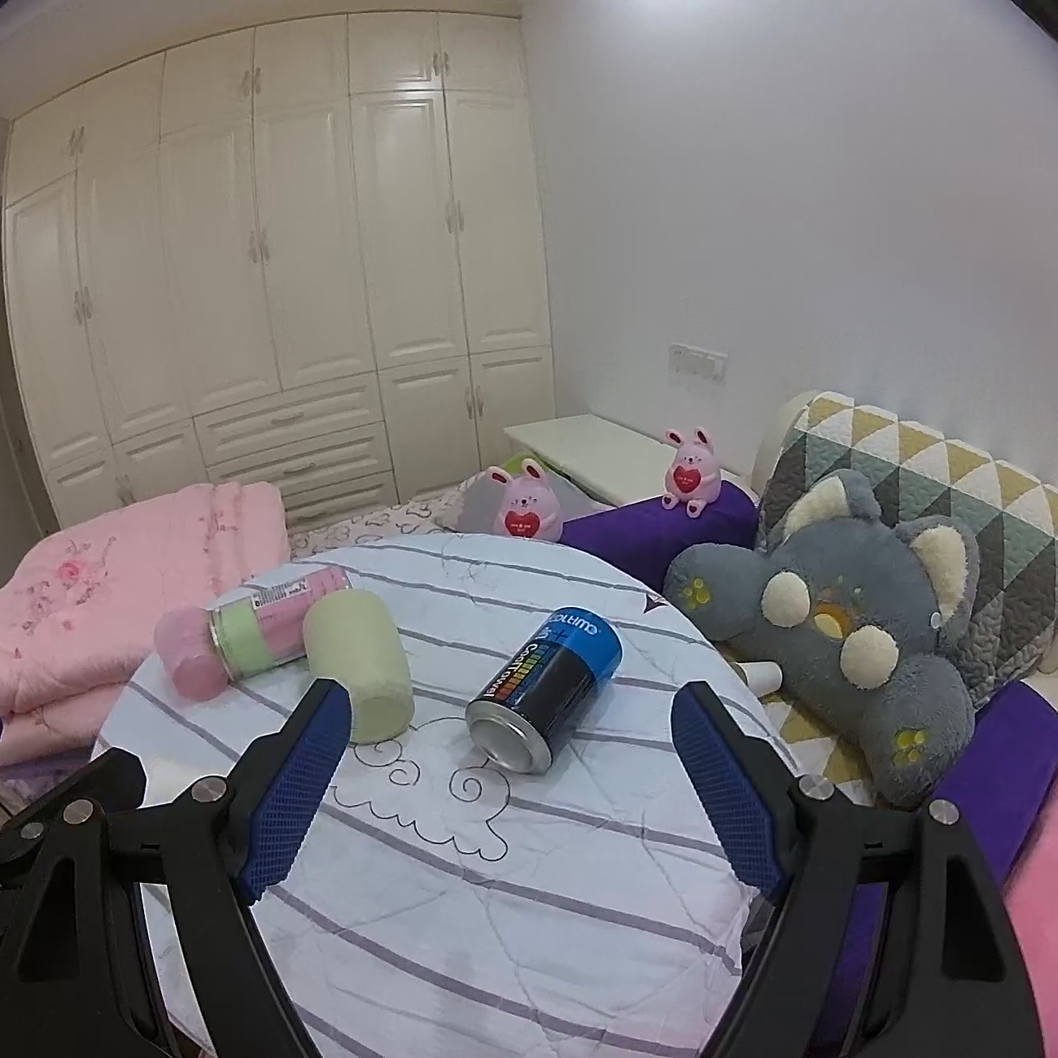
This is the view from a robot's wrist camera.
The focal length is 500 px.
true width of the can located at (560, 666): 5.2 centimeters.
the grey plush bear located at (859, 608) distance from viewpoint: 61.5 centimeters.
